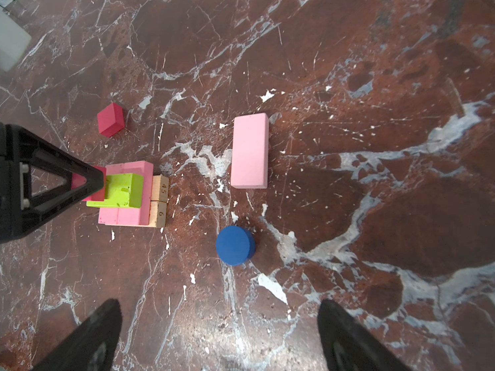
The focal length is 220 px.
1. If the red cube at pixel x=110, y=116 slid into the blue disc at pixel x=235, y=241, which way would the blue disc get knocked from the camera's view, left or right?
right
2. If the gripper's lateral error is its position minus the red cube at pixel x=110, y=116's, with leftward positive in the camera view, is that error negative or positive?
negative
